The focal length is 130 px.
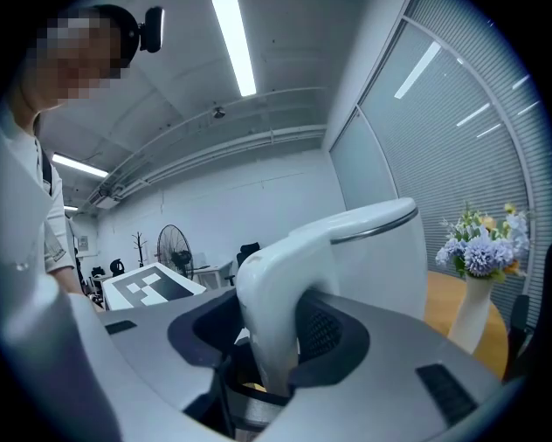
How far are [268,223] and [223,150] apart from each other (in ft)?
4.907

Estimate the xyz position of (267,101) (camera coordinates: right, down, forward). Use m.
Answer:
(-0.135, -2.099, 1.855)

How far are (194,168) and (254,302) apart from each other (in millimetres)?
3183

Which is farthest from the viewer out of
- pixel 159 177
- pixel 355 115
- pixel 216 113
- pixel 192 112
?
pixel 159 177

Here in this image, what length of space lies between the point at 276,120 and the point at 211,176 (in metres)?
1.683

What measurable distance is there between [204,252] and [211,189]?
121.4 cm

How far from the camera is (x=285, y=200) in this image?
2.305 metres

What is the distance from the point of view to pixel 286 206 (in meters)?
2.295

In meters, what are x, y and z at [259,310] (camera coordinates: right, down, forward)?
(-0.010, 0.054, 0.070)

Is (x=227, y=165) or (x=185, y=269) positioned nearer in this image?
(x=185, y=269)

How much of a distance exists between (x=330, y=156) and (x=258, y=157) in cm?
135.4

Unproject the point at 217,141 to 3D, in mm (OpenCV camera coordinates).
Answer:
(-1094, -1520, 2156)

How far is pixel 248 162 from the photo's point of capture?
7.888ft

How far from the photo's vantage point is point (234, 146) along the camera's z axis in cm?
200.6

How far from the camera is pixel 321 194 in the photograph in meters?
2.262

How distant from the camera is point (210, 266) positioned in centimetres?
201.8

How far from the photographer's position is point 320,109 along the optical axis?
1845 millimetres

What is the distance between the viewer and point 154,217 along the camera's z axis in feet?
7.946

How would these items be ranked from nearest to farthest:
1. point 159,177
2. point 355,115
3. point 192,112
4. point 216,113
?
point 355,115 < point 216,113 < point 192,112 < point 159,177

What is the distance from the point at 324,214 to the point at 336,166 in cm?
85.5

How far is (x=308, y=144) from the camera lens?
236.1 cm

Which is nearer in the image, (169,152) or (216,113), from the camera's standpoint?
(216,113)
